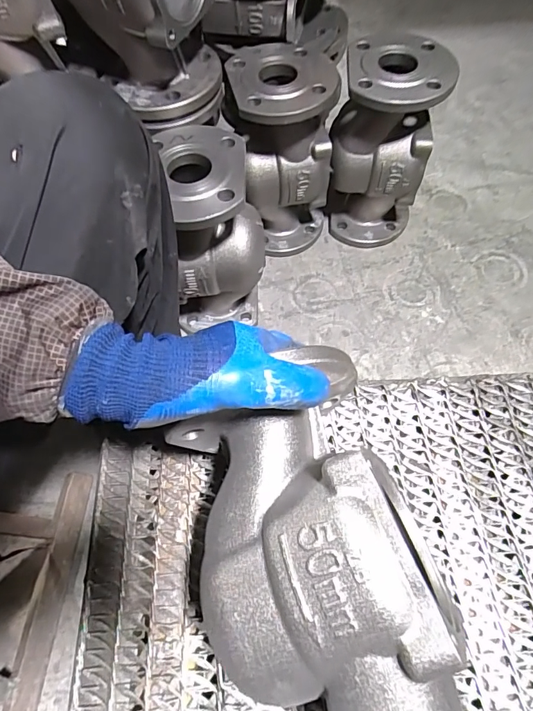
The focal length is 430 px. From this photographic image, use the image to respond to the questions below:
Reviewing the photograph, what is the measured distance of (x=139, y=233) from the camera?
29.9 cm

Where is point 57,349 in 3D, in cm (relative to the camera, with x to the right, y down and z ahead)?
(-11.4, -0.3, 23.5)

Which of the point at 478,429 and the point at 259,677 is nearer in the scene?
the point at 259,677

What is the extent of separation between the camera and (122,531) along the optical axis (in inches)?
15.35

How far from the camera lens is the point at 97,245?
0.298 metres

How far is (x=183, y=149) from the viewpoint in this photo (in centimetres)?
50.4

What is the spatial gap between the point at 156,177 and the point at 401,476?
33.6 cm

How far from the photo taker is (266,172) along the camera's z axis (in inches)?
24.96

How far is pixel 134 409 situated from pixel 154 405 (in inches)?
0.50

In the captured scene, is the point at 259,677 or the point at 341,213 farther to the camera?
the point at 341,213

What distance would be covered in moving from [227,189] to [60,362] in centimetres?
30.9

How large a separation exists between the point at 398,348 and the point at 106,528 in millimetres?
486

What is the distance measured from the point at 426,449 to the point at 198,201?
1.161 ft

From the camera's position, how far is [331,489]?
256 millimetres

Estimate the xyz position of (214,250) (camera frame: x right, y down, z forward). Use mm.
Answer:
(-67, -135, 551)

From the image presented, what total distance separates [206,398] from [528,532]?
0.327 m

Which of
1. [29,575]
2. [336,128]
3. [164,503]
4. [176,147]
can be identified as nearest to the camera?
[164,503]

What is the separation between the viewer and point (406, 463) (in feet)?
1.356

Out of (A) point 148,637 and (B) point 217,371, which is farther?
(A) point 148,637

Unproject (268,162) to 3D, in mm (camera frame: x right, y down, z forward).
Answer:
(2, -280, 625)

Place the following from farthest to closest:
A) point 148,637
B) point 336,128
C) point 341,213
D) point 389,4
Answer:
point 389,4
point 341,213
point 336,128
point 148,637

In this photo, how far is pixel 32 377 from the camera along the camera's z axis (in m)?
0.230

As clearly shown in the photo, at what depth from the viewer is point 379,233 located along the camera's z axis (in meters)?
0.761
